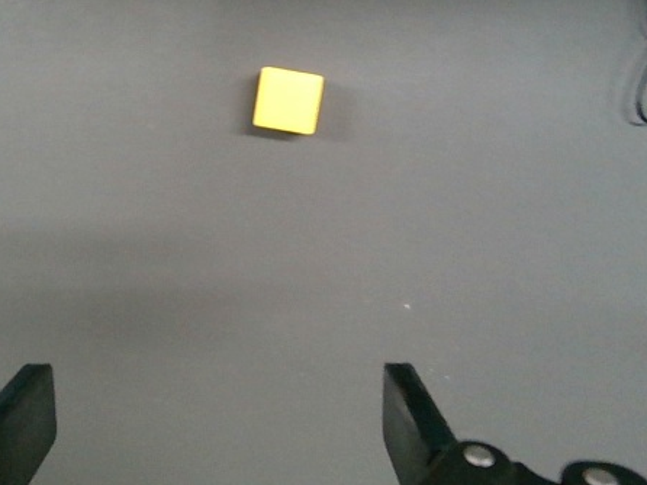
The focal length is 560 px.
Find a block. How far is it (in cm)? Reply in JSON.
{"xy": [289, 100], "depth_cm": 47.3}
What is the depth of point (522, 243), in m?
0.54
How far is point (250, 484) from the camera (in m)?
0.59
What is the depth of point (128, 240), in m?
0.55
